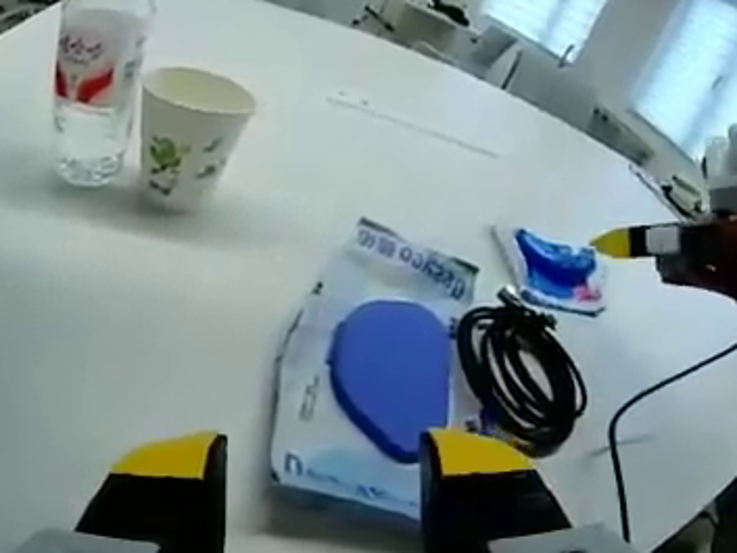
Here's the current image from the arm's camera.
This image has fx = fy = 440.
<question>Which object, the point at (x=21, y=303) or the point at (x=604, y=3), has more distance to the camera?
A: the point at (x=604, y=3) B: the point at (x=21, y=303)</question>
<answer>A: the point at (x=604, y=3)</answer>
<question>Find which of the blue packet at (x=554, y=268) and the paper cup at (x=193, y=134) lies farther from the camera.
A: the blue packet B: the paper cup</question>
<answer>A: the blue packet</answer>
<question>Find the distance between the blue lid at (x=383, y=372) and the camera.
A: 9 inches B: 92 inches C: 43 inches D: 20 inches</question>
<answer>A: 9 inches</answer>
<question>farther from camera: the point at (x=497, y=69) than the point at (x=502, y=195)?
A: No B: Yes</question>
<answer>B: Yes</answer>
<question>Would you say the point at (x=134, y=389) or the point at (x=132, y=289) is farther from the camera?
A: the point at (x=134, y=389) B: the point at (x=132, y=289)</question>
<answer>B: the point at (x=132, y=289)</answer>
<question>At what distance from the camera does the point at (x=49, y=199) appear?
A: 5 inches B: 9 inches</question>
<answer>B: 9 inches</answer>
